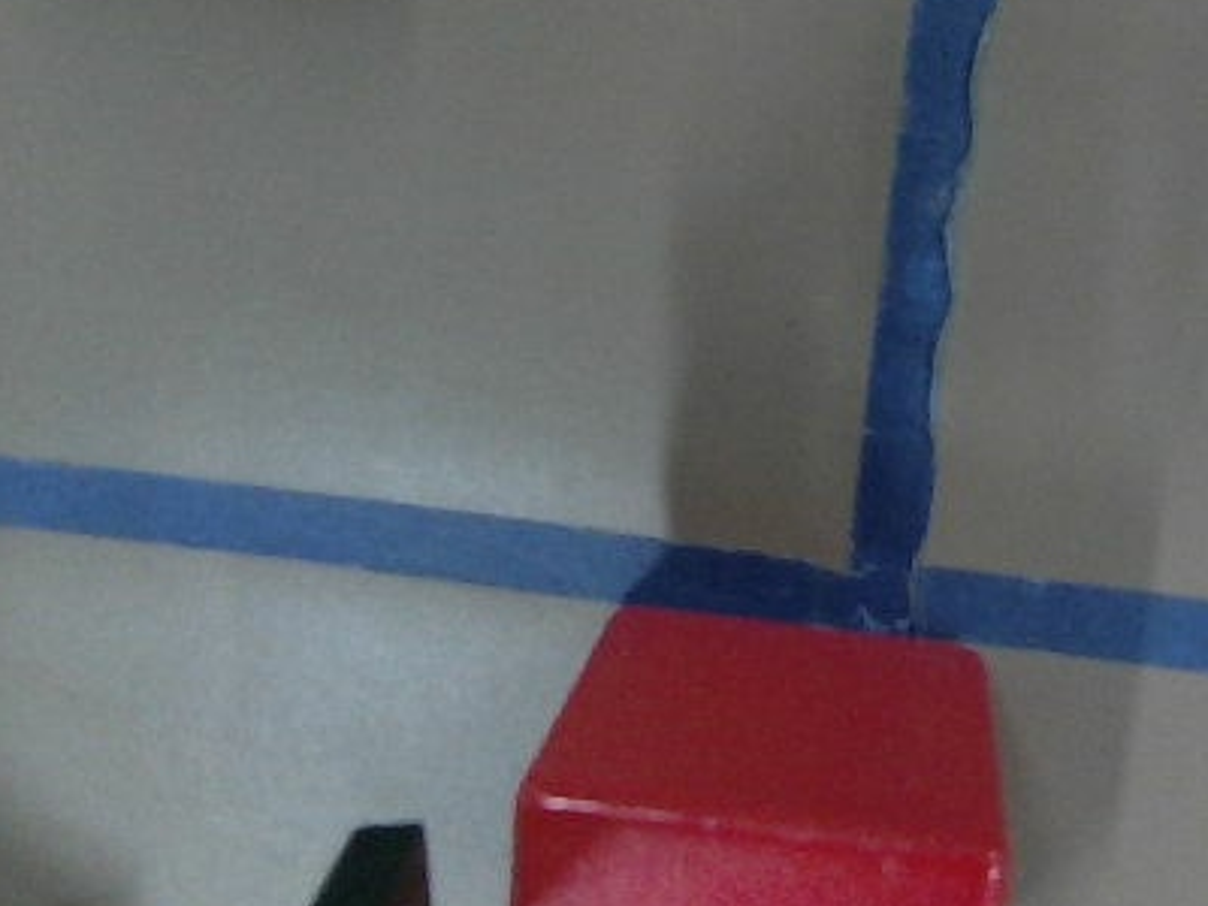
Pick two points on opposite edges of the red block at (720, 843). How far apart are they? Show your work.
True span ≈ 4.8 cm
Endpoints: (518, 835), (1006, 855)
Apparent span = √((1006 - 518)² + (855 - 835)²) = 488 px
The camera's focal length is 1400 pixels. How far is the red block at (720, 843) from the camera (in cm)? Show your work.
Depth = focal length × true span / apparent span = 1400 × 4.8 / 488 = 13.8 cm
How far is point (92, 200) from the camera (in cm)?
18.4
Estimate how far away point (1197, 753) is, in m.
0.18
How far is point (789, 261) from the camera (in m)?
0.18
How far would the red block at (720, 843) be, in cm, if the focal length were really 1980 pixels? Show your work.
Depth = focal length × true span / apparent span = 1980 × 4.8 / 488 = 19.5 cm
